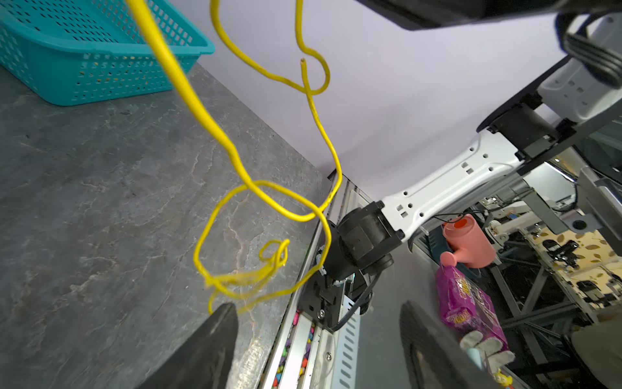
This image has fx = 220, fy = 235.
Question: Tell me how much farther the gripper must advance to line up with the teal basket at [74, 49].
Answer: Approx. 7.6 inches.

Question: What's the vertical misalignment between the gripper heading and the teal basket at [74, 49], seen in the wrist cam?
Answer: Estimate: 4.3 inches up.

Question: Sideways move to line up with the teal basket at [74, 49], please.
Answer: Roughly 9.2 inches left for the teal basket at [74, 49].

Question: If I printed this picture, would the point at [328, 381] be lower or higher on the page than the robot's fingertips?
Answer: In the picture, the point at [328, 381] appears lower than the robot's fingertips.

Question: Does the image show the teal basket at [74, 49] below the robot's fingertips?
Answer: No.

